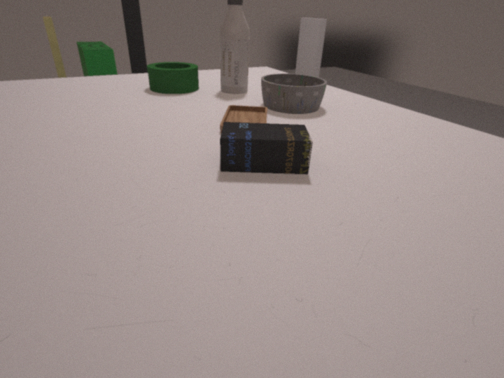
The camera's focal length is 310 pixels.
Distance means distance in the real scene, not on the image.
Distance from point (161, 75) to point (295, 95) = 28.6cm
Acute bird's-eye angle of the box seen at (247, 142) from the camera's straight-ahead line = 88 degrees
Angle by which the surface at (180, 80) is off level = 90 degrees
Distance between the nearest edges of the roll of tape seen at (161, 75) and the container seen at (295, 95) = 15.7cm
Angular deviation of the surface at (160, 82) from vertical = 0 degrees
